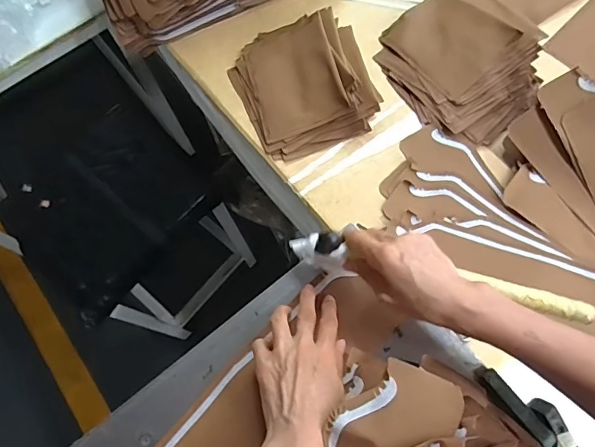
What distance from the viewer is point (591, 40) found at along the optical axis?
0.774 meters

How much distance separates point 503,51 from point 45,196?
89.9cm

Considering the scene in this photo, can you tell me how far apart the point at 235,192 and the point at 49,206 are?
1.234ft

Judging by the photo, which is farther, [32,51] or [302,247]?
[32,51]

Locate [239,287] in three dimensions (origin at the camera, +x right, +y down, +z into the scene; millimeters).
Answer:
(-173, 192, 1378)

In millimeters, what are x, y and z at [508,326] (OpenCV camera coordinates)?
(173, 84, 372)

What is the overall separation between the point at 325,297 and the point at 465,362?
160 millimetres

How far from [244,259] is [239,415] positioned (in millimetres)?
902

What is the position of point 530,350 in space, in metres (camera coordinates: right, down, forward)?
(0.187, 0.101, 0.364)

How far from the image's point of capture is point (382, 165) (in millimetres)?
694

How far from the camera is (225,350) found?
0.491 meters

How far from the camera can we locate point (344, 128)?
698 millimetres

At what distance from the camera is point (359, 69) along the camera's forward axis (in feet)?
2.310

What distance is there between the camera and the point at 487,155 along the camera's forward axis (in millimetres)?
692

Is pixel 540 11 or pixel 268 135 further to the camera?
pixel 540 11

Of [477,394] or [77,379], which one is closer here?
[477,394]

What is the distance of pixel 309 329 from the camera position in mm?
444

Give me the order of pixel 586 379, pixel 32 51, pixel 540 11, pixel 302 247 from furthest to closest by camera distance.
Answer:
pixel 32 51, pixel 540 11, pixel 302 247, pixel 586 379

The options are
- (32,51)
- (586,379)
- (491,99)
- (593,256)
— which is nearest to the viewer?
(586,379)

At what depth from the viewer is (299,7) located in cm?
81.9

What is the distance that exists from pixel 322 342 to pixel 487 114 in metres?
0.472

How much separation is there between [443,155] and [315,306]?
35.3 cm

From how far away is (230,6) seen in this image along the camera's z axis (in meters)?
0.804
